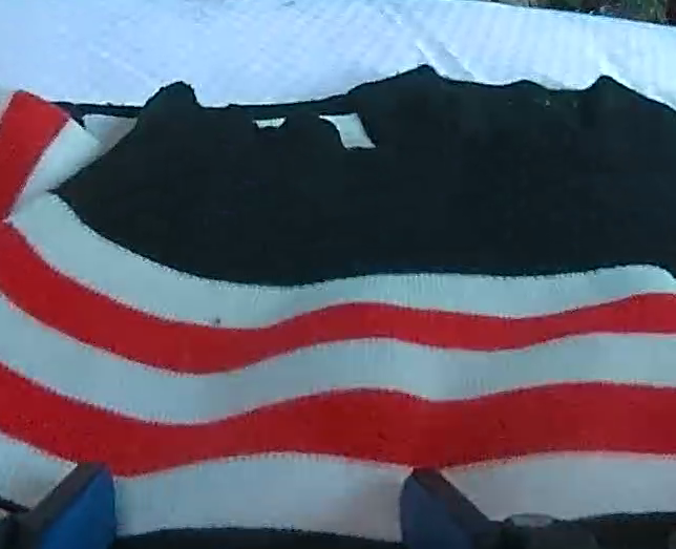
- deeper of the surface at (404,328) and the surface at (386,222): the surface at (386,222)
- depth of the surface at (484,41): 40.1 cm
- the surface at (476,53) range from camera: 38.8 cm
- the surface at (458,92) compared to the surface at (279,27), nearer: the surface at (458,92)
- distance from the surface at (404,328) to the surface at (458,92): 16.6 cm
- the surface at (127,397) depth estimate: 17.0 cm
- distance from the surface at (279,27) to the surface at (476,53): 10.1 cm
